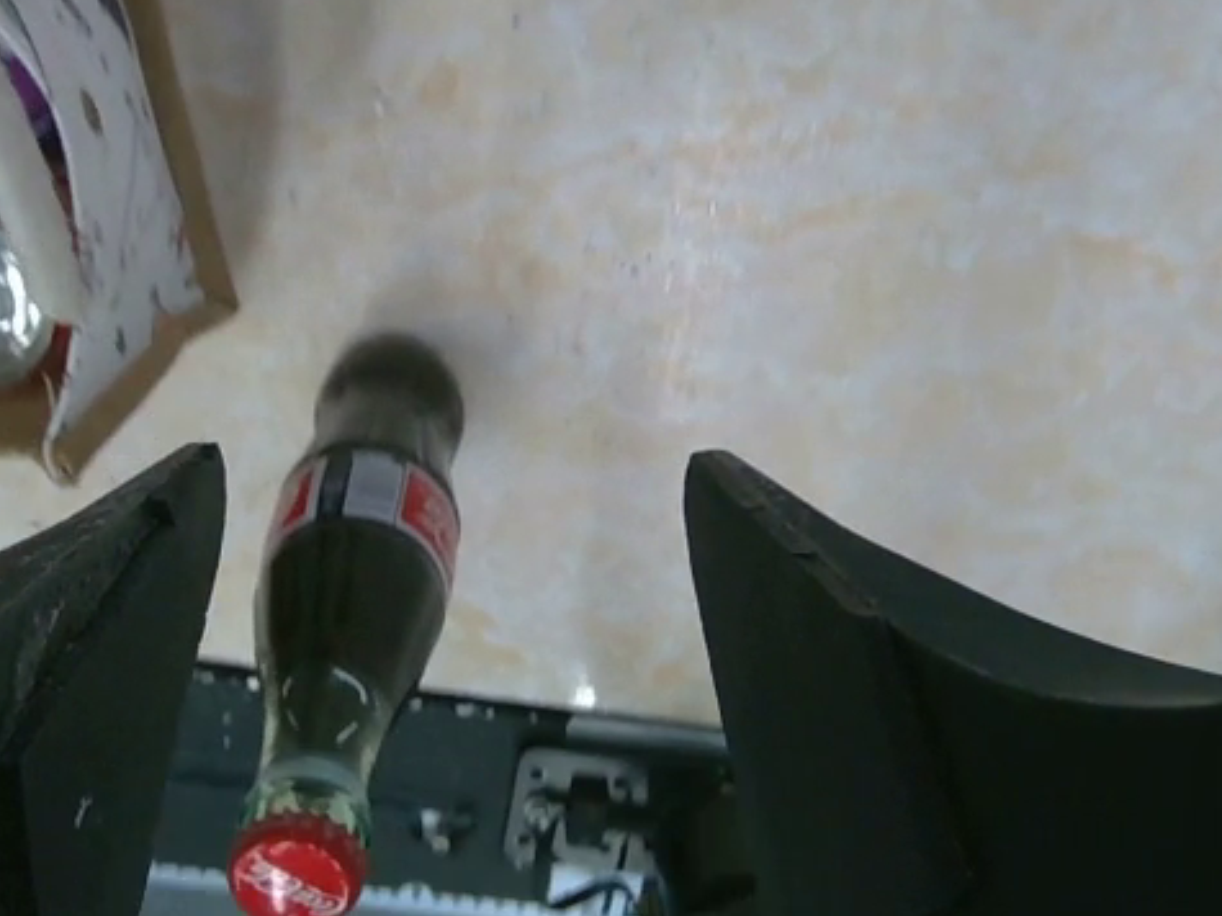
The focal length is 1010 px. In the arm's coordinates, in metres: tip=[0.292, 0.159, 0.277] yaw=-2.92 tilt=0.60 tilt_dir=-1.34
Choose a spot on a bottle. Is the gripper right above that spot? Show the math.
Bottle: at (351, 623)
Spot straight below the gripper: (472, 198)
Gap right in the picture: about -0.029 m
Gap up in the picture: about -0.082 m
Picture right, in the arm's axes = (cos(yaw), sin(yaw)) = (cos(-2.92), sin(-2.92)) = (-0.976, -0.220)
Picture up, in the arm's axes = (-sin(yaw), cos(yaw)) = (0.220, -0.976)
Move = gap right * picture right + gap up * picture up = -0.029 * (-0.976, -0.220) + (-0.082) * (0.220, -0.976) = (0.010, 0.086) m
Goal = tip + move = (0.292, 0.159) + (0.010, 0.086) = (0.302, 0.245) m
Length of the move = sqrt(0.010^2 + 0.086^2) = 0.087 m
Lined up (within 0.02 m)? 0.087 >= 0.02, so no
